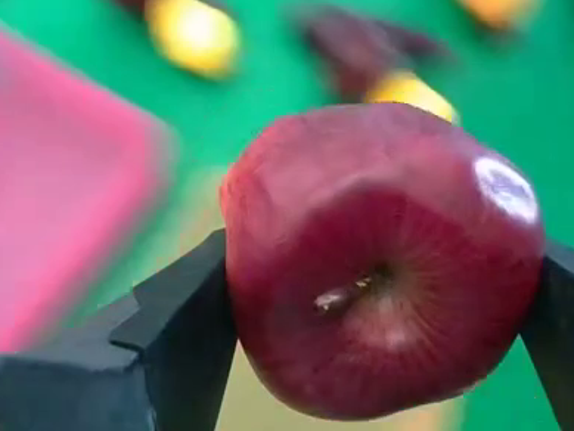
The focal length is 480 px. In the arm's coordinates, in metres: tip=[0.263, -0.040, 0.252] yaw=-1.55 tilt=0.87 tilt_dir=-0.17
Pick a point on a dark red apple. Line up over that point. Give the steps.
Dark red apple: at (381, 257)
Where the gripper would land: (369, 256)
Offset right in the picture ≈ -0.007 m (measured in the arm's xy plane; from this camera angle, the point appears right of the landing spot)
Offset up in the picture ≈ -0.010 m
Picture right, in the arm's axes = (cos(yaw), sin(yaw)) = (cos(-1.55), sin(-1.55)) = (0.021, -1.000)
Picture up, in the arm's axes = (-sin(yaw), cos(yaw)) = (1.000, 0.021)
Move = offset right × picture right + offset up × picture up = -0.007 × (0.021, -1.000) + (-0.010) × (1.000, 0.021) = (-0.010, 0.007) m
New position = tip + move = (0.263, -0.040) + (-0.010, 0.007) = (0.253, -0.033) m
Distance to move = √((-0.010)² + 0.007²) = 0.012 m
Lined up to begin with (within 0.02 m)? 0.012 < 0.02, so yes
